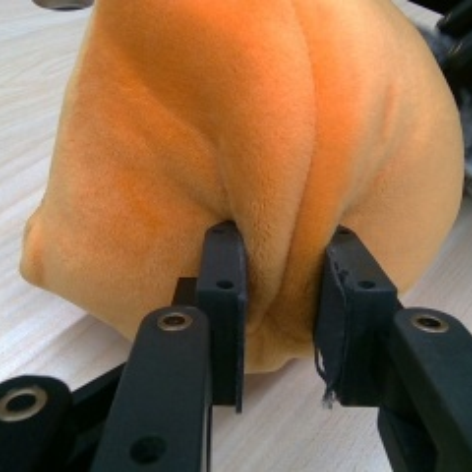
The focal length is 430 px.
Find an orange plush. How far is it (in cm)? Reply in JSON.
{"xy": [256, 148], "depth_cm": 9.4}
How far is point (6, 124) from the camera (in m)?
0.23
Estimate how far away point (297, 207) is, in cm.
8.8
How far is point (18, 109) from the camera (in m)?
0.24
